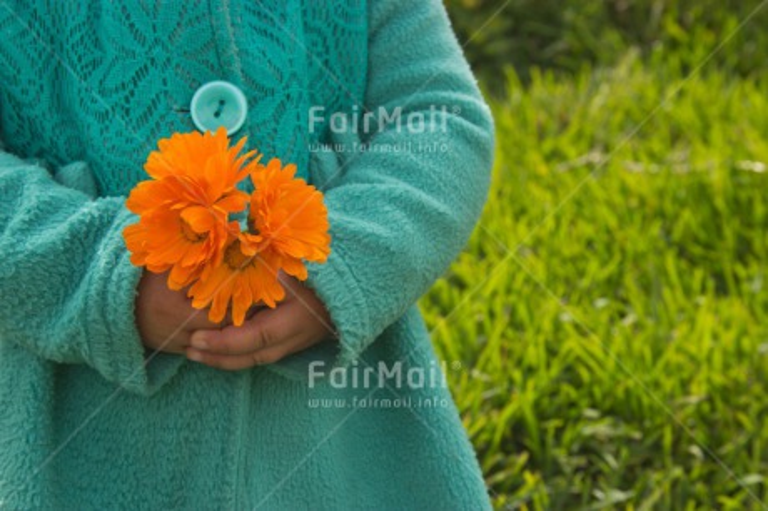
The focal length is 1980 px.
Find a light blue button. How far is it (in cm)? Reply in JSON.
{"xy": [219, 107], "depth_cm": 100.8}
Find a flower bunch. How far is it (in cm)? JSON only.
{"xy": [214, 229], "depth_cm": 90.6}
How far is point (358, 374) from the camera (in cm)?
106.9
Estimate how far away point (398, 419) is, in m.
1.073
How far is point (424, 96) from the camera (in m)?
1.064
